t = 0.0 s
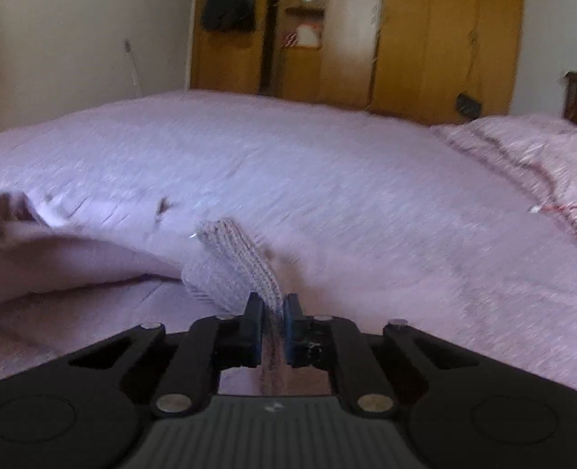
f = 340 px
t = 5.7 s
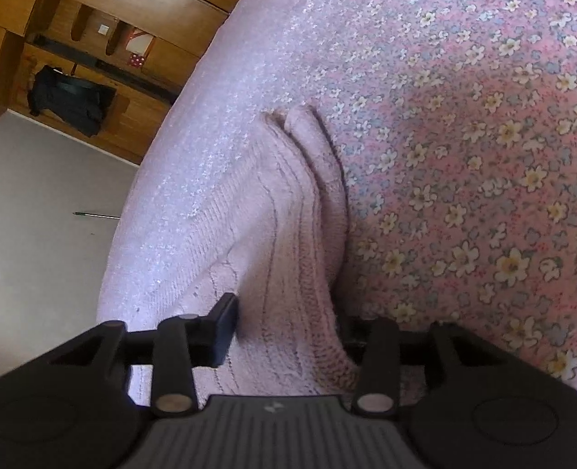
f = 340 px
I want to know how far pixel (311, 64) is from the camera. 1.1 ft
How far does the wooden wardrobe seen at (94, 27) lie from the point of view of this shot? 7.5 ft
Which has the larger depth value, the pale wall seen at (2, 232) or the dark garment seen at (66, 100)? the dark garment
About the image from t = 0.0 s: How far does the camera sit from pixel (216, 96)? 4.7 ft
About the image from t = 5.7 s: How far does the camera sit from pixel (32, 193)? 7.5 ft
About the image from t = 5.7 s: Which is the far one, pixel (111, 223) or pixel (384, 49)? pixel (111, 223)
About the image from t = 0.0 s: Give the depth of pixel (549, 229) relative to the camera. 1.8 ft
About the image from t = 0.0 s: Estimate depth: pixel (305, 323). 0.3 ft
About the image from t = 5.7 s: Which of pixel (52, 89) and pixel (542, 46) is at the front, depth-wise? pixel (542, 46)
